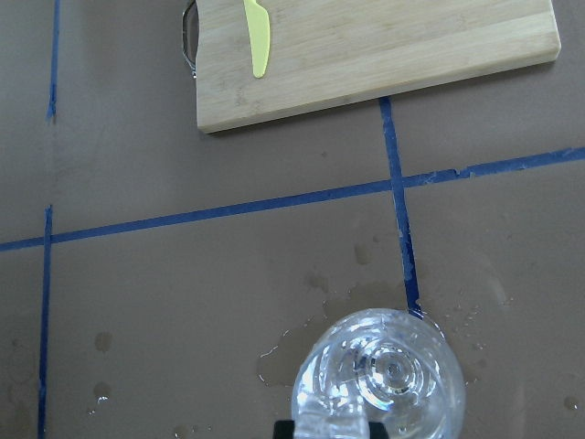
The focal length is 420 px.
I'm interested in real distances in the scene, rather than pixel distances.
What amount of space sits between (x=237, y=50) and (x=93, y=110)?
0.655ft

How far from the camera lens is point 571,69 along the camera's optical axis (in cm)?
34.5

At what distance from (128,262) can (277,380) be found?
20.3cm

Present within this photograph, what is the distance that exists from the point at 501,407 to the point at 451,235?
13.6 centimetres

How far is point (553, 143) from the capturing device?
0.341 m

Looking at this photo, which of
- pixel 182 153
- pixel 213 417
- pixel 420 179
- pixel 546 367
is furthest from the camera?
pixel 182 153

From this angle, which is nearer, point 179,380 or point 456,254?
point 456,254

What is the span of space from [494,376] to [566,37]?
0.932 ft

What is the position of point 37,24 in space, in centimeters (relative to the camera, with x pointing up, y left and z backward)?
(25.9, 34.2, -56.2)

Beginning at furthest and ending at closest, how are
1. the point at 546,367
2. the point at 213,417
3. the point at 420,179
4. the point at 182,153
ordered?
the point at 182,153 > the point at 213,417 > the point at 420,179 > the point at 546,367

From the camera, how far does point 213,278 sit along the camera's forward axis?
41.7 cm

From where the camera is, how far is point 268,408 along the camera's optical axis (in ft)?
1.240

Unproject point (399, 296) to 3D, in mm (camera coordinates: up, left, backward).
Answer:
(-67, -90, -358)

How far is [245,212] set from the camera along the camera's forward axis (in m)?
0.419

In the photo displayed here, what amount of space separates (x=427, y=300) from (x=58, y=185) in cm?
43.2

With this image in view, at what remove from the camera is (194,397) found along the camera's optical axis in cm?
40.3

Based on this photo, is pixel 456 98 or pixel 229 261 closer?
pixel 456 98

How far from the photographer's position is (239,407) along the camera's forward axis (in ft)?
1.269

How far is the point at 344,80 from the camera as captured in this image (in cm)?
39.0

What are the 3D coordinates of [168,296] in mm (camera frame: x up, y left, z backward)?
(-80, 127, -430)

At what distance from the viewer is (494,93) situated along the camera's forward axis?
36.1 centimetres

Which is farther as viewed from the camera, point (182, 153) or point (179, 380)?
point (182, 153)

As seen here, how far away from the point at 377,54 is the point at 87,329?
1.337ft
